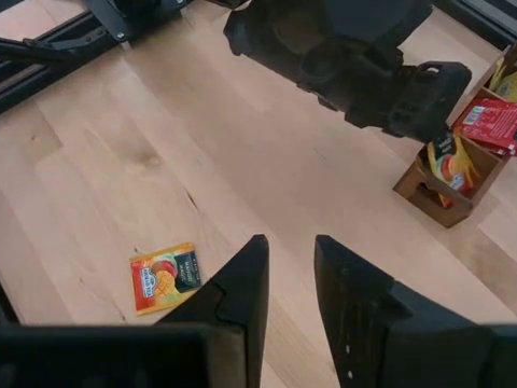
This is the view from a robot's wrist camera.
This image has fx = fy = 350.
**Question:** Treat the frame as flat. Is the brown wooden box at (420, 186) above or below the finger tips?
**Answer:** above

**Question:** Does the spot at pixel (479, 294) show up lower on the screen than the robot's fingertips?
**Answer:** yes

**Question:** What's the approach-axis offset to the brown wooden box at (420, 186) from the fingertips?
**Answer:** 10.9 inches

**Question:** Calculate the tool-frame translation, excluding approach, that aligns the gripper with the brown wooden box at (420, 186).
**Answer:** 6.5 inches to the right / 3.1 inches down

